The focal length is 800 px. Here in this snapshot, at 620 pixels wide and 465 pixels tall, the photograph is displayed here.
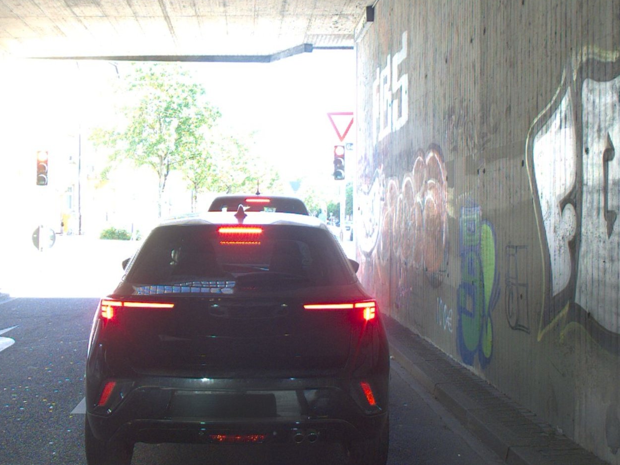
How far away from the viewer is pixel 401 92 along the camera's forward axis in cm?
1138

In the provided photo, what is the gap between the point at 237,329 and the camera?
14.2 feet

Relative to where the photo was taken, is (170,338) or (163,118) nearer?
(170,338)

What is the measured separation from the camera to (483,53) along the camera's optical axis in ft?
24.5

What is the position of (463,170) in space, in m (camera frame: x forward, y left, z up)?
(8.27, -1.56, 0.61)

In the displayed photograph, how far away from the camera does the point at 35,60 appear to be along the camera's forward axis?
1714 centimetres

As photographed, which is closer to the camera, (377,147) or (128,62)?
(377,147)

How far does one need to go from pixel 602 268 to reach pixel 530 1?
90.7 inches

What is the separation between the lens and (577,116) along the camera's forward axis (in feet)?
18.0

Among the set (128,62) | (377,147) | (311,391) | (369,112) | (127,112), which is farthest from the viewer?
(127,112)

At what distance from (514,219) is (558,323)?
1.20 metres

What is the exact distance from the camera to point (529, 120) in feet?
20.9

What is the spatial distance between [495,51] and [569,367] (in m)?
2.87

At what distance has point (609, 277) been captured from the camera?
16.4ft

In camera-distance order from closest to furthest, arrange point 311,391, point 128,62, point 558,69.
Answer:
1. point 311,391
2. point 558,69
3. point 128,62

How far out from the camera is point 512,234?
675cm

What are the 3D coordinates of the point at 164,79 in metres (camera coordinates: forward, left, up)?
(53.98, 9.87, 9.87)

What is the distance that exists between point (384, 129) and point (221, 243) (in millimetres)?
8263

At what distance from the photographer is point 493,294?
7.27 meters

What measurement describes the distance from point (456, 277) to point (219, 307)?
4618 millimetres

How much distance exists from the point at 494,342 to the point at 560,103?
238 cm

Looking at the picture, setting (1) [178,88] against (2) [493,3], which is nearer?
(2) [493,3]

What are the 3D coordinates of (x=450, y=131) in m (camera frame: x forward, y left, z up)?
(8.75, -1.52, 1.04)
